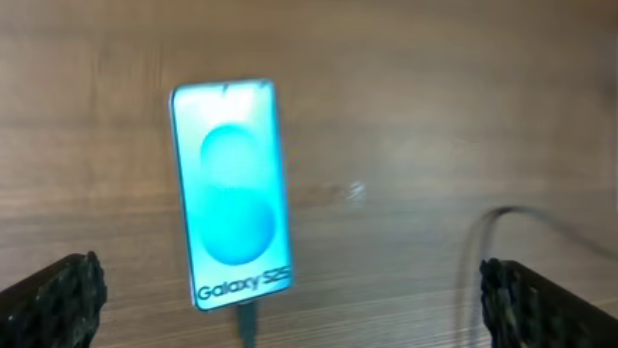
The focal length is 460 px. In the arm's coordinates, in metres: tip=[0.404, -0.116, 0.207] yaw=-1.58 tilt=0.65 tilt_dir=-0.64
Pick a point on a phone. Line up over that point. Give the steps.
Phone: at (224, 111)
Going straight down, the gripper lands at: (158, 189)
Gap right in the image ~ 0.039 m
Gap up in the image ~ 0.050 m
Image right, in the arm's axes = (cos(yaw), sin(yaw)) = (cos(-1.58), sin(-1.58)) = (-0.009, -1.000)
Image up, in the arm's axes = (-sin(yaw), cos(yaw)) = (1.000, -0.009)
Move = gap right * image right + gap up * image up = 0.039 * (-0.009, -1.000) + 0.050 * (1.000, -0.009) = (0.050, -0.039) m
New position = tip + move = (0.404, -0.116) + (0.050, -0.039) = (0.454, -0.155) m
Distance to move = sqrt(0.050**2 + (-0.039)**2) = 0.063 m
Lined up to begin with (within 0.02 m)? 0.063 >= 0.02, so no
